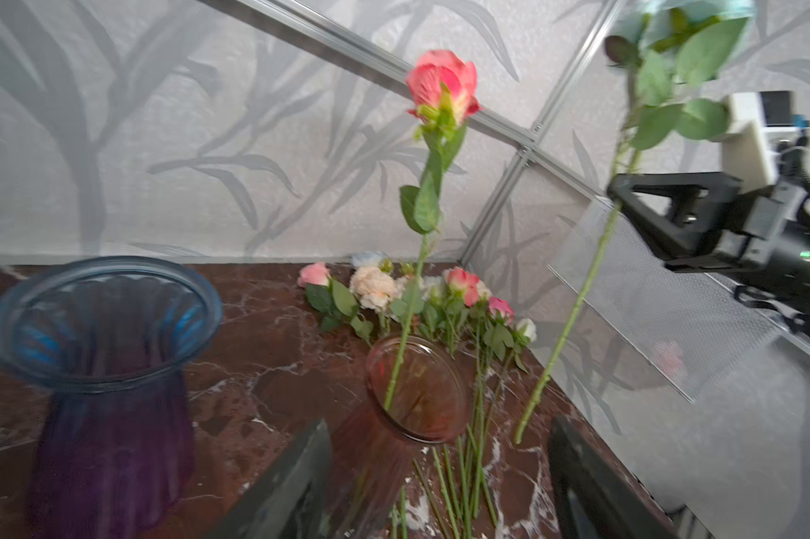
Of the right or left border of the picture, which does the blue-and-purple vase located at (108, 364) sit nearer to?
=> left
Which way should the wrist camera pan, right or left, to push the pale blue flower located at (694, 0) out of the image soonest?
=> left
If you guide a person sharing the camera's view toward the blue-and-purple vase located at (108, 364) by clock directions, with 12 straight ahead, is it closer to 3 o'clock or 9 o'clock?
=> 9 o'clock
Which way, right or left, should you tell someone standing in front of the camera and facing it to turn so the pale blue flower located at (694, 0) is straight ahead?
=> left
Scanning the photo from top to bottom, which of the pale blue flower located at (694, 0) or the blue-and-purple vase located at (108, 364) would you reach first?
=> the pale blue flower
